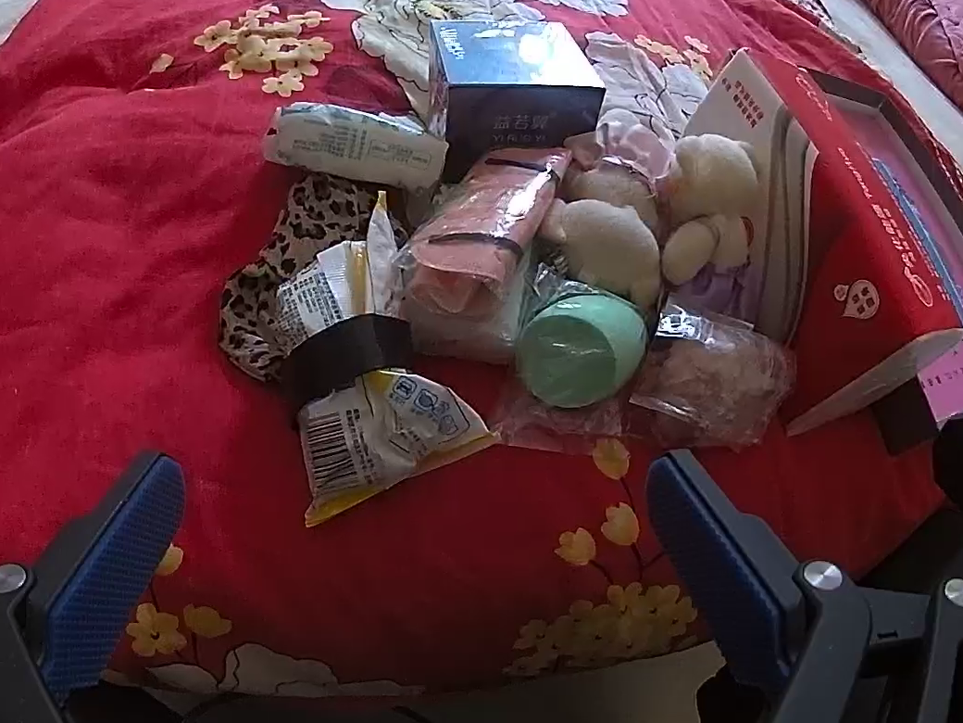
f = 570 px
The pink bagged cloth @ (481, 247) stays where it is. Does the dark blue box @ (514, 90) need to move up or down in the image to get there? Down
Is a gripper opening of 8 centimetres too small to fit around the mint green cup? No
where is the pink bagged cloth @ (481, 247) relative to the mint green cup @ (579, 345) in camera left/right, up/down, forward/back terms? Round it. Left 3 centimetres / up 3 centimetres / back 0 centimetres
